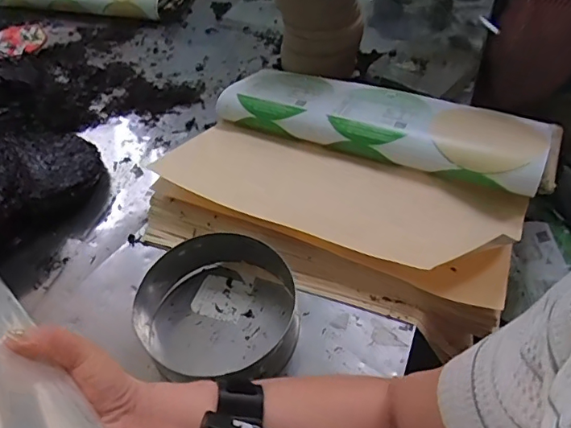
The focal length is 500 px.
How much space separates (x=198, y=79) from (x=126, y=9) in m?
0.331

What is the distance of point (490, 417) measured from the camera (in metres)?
0.274

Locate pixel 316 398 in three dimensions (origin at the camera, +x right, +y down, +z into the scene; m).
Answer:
(0.025, 0.148, 0.400)

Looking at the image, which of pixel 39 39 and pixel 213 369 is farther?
pixel 39 39

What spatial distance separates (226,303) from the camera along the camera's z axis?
0.618m

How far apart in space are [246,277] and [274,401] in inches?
10.23

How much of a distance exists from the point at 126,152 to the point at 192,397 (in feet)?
1.770

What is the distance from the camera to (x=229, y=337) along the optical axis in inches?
23.10

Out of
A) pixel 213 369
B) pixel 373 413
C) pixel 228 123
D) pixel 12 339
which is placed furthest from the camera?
pixel 228 123

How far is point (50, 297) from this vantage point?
0.644 m

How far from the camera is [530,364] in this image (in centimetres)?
25.1

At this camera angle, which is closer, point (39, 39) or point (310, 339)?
point (310, 339)

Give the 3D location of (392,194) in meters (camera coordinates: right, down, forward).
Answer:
(0.152, -0.028, 0.708)

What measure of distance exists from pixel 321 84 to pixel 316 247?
0.339 m

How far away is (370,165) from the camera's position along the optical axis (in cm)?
72.2

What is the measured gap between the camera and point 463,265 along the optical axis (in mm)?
604

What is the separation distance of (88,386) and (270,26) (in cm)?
91.6

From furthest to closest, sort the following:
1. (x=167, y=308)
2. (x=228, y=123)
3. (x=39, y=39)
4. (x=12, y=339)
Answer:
1. (x=39, y=39)
2. (x=228, y=123)
3. (x=167, y=308)
4. (x=12, y=339)

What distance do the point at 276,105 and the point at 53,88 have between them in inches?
19.09

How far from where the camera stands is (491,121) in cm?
74.6

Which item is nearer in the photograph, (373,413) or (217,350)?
(373,413)

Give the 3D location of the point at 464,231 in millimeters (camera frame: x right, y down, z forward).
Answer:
(243, 23, 678)

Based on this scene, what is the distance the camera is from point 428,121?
75.3 cm
